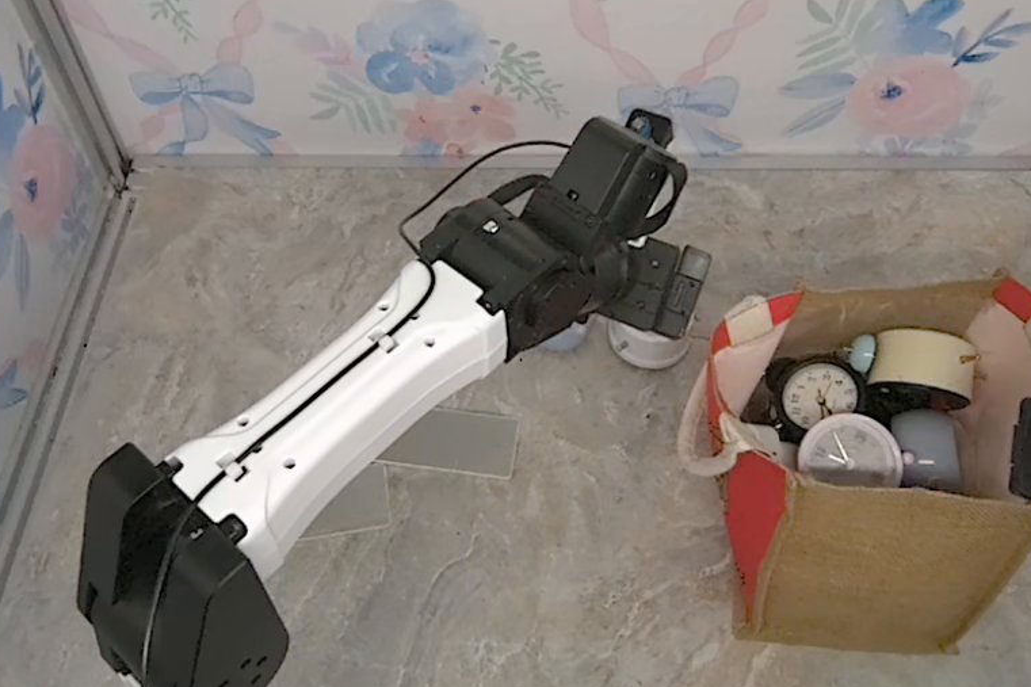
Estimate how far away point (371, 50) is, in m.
1.146
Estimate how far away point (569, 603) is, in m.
0.896
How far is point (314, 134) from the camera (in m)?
1.230
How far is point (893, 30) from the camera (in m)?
1.134
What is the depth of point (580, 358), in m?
1.060
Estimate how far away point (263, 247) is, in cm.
115.2
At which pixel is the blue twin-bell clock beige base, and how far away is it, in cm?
(909, 357), 85.8 cm
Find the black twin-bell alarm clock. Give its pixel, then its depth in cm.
(801, 392), 92.5 cm
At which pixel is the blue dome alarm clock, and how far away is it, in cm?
(934, 441), 86.2 cm
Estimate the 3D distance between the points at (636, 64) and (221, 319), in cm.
54.4
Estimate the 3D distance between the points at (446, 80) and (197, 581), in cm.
82.5
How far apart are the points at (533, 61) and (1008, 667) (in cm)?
76.9
